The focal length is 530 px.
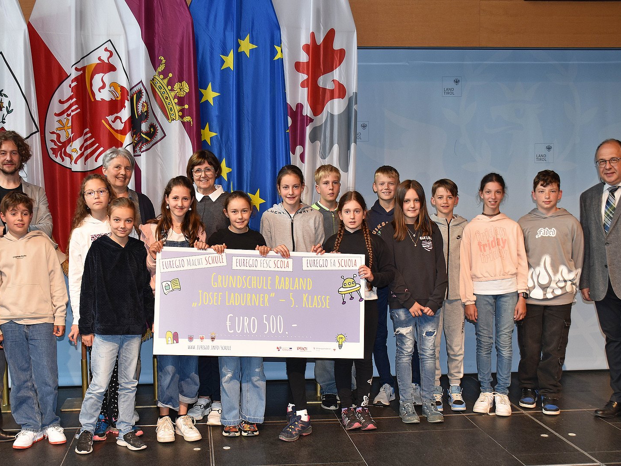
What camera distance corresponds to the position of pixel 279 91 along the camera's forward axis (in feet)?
13.6

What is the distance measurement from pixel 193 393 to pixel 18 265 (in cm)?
135

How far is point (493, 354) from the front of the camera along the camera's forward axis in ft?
15.9

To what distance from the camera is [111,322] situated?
119 inches

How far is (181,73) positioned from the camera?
4061 millimetres

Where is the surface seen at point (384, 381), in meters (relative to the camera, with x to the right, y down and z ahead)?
(0.55, 1.10, 4.00)

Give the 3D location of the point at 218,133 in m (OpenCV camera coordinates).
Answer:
(-0.73, -0.79, 4.17)

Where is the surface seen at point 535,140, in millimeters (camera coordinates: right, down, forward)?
(2026, -841, 4979)

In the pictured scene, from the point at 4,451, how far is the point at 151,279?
4.35 ft

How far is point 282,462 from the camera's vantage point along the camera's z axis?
298 cm

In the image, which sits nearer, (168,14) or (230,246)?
(230,246)

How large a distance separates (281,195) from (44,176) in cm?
185

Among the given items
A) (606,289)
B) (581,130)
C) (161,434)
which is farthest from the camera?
(581,130)

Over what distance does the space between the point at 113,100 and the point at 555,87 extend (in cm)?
386

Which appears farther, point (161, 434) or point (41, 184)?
point (41, 184)

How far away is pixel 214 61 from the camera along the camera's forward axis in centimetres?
413

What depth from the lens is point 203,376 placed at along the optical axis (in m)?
3.64

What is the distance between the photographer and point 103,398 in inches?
125

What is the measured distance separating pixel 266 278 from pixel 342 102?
5.51 feet

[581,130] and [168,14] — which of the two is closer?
[168,14]

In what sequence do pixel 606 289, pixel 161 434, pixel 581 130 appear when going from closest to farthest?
pixel 161 434 < pixel 606 289 < pixel 581 130

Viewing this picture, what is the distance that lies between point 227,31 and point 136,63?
29.2 inches

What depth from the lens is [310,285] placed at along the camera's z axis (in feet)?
10.9
